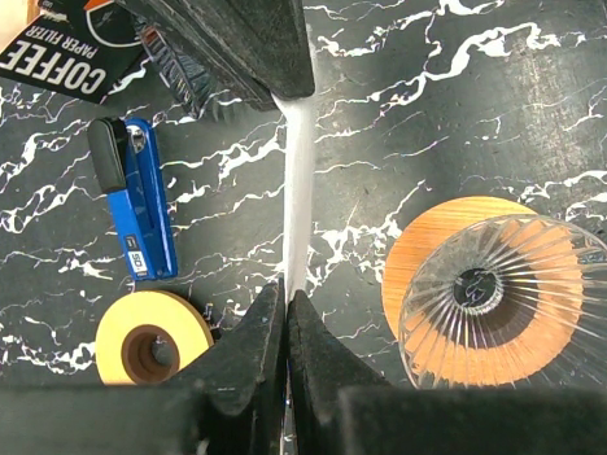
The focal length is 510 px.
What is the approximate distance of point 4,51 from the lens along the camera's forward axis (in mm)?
362

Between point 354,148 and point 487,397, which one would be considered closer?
point 487,397

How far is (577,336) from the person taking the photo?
24.4 centimetres

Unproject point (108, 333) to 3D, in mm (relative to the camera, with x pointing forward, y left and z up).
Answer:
(466, 181, -99)

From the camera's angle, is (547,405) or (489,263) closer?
(547,405)

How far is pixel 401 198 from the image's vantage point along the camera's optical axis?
1.372ft

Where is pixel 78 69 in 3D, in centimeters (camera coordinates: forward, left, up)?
(43.6, 19.5, 13.7)

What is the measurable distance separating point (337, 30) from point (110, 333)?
0.337m

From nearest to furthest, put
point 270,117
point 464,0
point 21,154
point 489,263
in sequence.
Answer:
1. point 489,263
2. point 464,0
3. point 270,117
4. point 21,154

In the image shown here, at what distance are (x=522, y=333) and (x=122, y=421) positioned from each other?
10.30 inches

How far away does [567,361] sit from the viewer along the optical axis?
0.805ft

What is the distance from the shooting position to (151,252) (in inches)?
17.60

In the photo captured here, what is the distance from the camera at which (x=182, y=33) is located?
0.128 metres

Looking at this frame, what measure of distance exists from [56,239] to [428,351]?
0.401m

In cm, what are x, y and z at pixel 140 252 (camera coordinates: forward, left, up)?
(44.2, 14.2, -2.2)

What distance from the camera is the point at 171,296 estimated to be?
0.452 m

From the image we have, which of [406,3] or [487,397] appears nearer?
[487,397]

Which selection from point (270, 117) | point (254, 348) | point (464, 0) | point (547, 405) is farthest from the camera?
point (270, 117)

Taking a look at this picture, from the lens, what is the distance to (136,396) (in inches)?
1.30

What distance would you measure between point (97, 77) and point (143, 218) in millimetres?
139

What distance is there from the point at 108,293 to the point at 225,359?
446 millimetres

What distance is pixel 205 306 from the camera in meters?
0.467

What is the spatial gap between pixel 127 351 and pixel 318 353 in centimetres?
41.2
